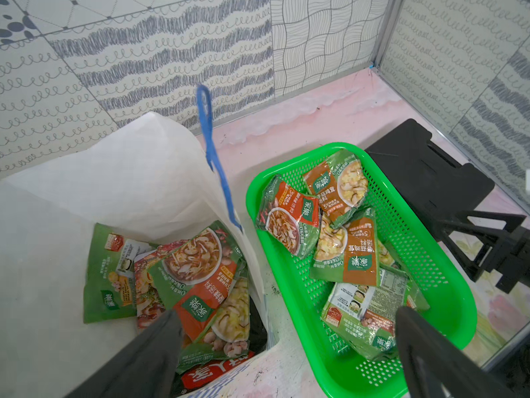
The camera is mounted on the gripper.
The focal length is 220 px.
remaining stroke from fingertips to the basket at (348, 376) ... 11.8 cm
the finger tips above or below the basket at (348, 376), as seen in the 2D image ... above
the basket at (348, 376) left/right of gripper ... right
